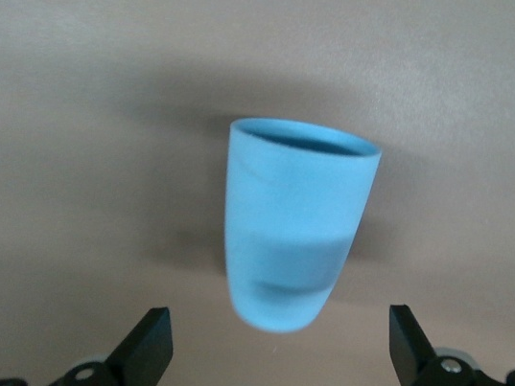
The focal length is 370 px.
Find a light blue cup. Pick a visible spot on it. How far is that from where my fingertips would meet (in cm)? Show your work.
Where the fingertips would meet: pixel (281, 312), depth: about 16.4 cm
Light blue cup: pixel (299, 180), depth: about 16.6 cm
Ahead = object depth - fingertip depth = 16.6 - 16.4 = 0.2 cm
Right of the fingertips: about 0.8 cm
Down from the fingertips: about -5.8 cm
Straight-line distance = sqrt(ahead^2 + right^2 + down^2) = sqrt(0.2^2 + 0.8^2 + (-5.8)^2) = 5.9 cm
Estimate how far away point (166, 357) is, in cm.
14.5
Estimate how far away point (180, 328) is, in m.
0.26
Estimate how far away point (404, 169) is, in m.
0.23
